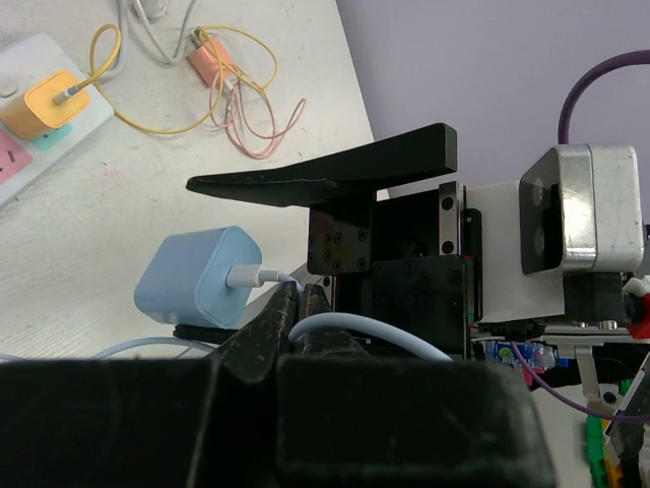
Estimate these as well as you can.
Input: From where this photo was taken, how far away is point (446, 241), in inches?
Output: about 7.0in
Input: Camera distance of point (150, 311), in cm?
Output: about 16.5cm
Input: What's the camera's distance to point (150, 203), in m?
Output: about 0.401m
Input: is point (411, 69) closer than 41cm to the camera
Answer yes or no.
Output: no
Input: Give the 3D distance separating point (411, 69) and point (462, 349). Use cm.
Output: about 75.4cm
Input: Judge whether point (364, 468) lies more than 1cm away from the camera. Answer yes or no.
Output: yes
